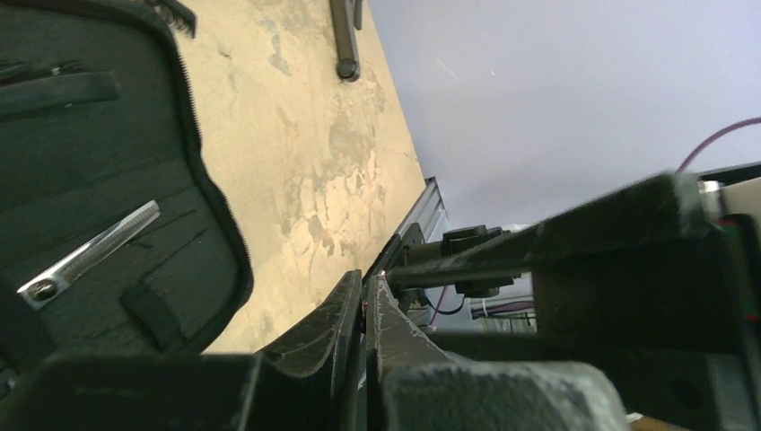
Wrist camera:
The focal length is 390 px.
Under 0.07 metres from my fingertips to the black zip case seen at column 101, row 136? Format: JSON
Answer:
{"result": false}
